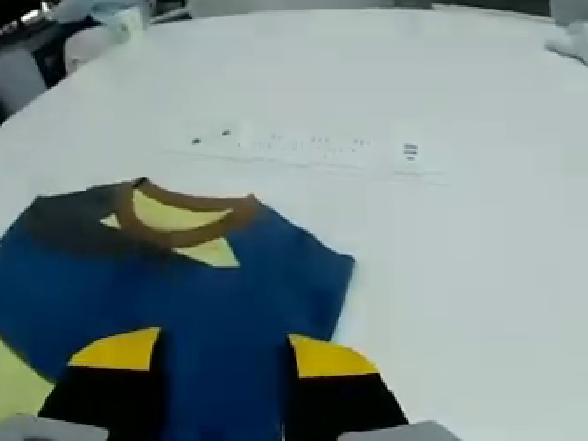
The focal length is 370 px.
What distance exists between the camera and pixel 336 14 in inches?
29.30

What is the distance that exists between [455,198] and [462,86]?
0.758 ft

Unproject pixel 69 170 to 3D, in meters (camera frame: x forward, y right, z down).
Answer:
(0.391, -0.273, -0.056)

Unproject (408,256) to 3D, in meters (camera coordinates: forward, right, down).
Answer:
(0.266, 0.085, 0.028)

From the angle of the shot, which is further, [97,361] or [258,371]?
[258,371]

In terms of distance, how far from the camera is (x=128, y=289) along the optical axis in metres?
0.253

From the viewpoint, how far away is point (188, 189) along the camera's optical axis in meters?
0.342

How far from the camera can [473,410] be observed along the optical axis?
0.179 metres

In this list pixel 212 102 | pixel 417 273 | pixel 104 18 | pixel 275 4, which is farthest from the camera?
pixel 275 4

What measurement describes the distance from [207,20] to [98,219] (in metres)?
0.755

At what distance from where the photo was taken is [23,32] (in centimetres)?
164.6

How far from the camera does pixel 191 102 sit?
48.2cm

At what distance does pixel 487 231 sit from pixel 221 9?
2408mm

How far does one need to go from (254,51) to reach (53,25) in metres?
1.769

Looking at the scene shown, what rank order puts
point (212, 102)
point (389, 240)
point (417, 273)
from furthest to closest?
1. point (212, 102)
2. point (389, 240)
3. point (417, 273)

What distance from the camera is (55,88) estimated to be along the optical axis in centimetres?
63.5

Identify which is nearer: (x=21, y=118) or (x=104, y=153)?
(x=104, y=153)

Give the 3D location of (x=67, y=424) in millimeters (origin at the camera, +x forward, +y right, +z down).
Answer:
(54, -40, 42)

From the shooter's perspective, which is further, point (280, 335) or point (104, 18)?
point (104, 18)

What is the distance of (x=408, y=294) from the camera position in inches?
9.55

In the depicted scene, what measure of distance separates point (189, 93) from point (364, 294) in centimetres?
40.4

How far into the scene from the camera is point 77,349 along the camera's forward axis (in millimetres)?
215

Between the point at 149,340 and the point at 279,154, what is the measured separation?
0.293 m
